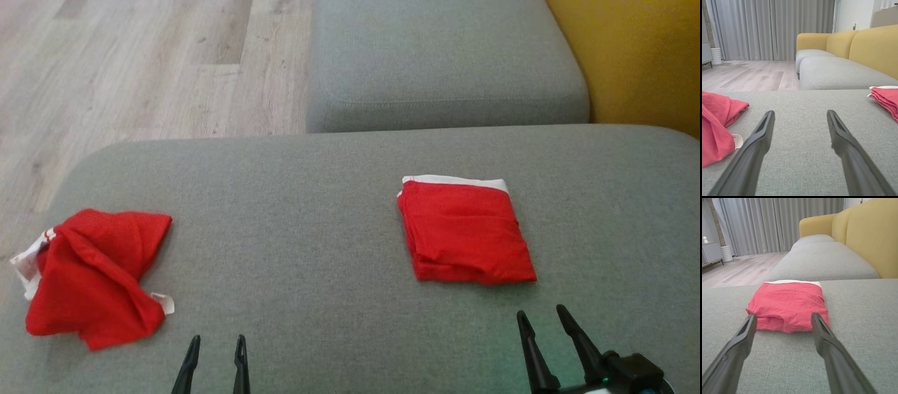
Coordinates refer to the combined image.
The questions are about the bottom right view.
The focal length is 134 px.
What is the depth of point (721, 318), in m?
0.315
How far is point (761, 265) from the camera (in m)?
2.437
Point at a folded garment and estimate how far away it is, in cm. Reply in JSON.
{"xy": [788, 305], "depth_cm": 24.5}
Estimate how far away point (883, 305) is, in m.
0.281
